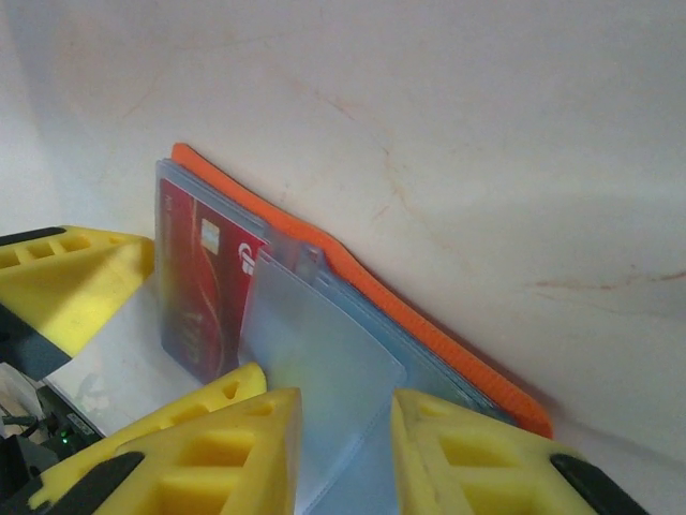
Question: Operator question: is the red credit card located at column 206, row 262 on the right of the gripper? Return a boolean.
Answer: False

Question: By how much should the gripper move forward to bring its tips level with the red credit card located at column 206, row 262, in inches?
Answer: Looks like 2.5 inches.

